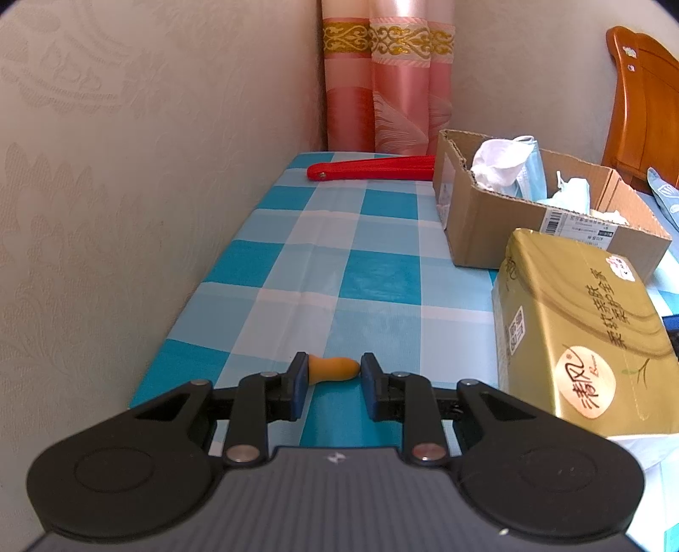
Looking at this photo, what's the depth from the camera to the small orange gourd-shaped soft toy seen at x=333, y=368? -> 159 millimeters.
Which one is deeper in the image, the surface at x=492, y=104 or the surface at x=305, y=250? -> The surface at x=492, y=104 is further.
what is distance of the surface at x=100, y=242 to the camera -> The depth is 131 millimeters.
